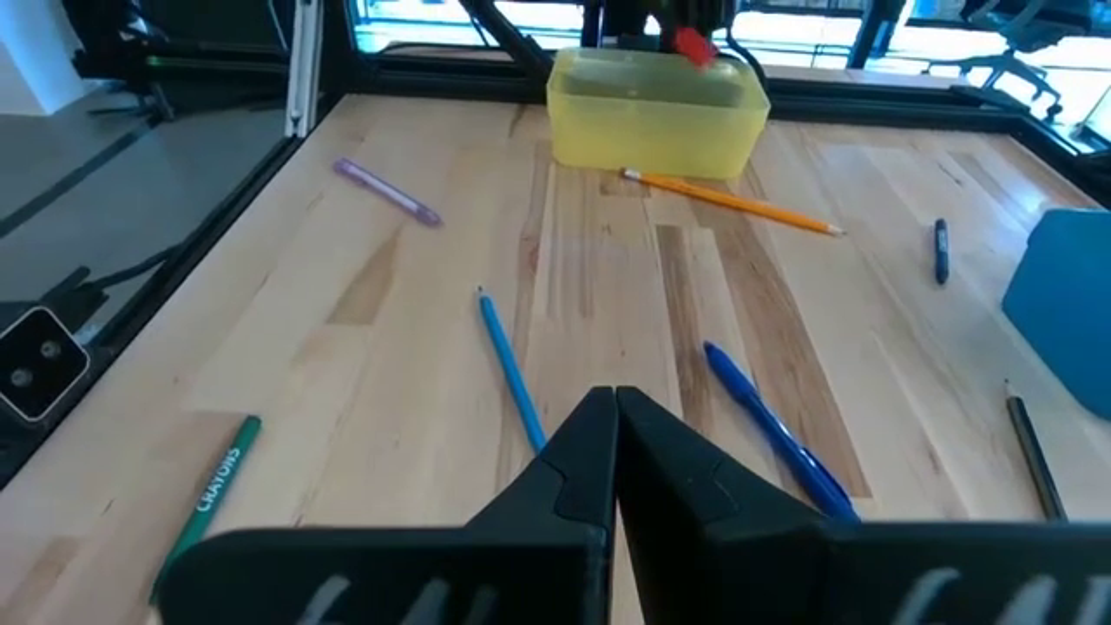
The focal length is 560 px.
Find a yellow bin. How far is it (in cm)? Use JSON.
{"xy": [657, 115], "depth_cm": 45.8}
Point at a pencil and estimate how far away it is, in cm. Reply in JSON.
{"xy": [703, 193], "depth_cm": 46.5}
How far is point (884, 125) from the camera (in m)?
0.602
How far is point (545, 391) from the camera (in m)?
0.307
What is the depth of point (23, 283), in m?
1.664
